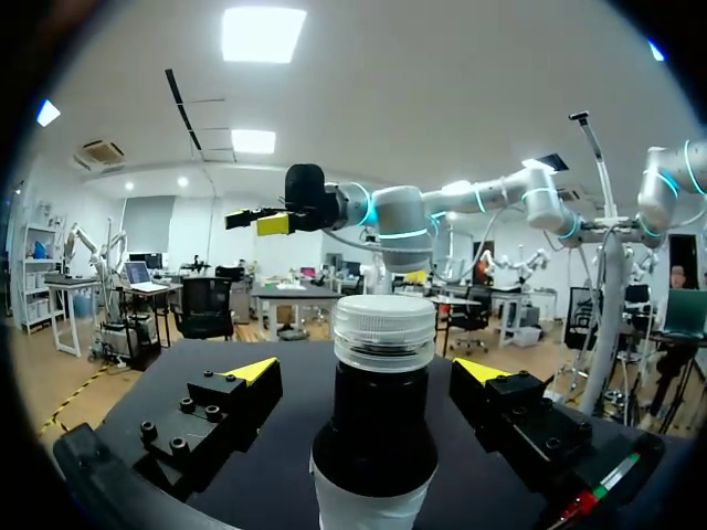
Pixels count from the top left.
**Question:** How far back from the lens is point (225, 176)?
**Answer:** Approximately 90.4 in.

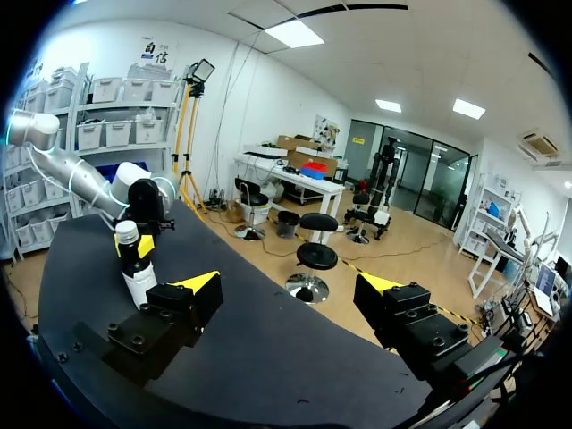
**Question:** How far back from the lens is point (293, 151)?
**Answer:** Approximately 110.3 in.

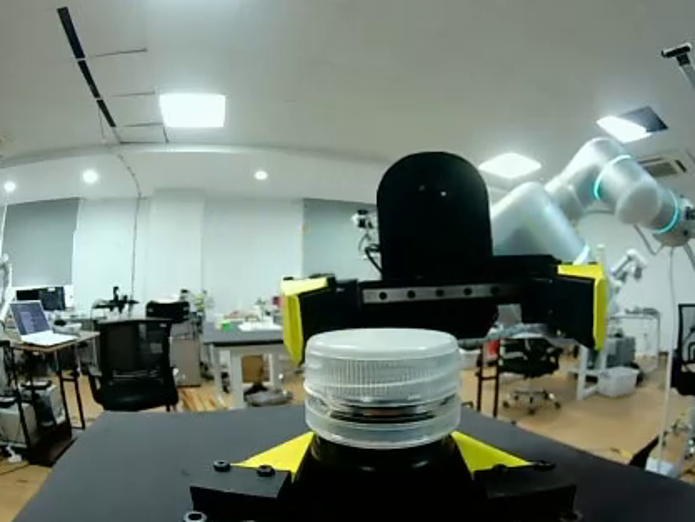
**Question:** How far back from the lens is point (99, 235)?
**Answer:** Approximately 107.7 in.

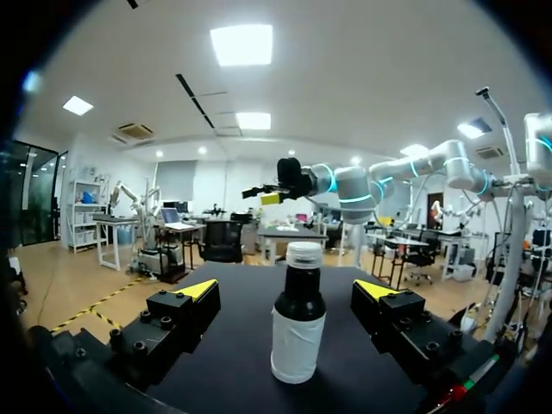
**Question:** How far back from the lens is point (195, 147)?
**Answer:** Approximately 108.3 in.

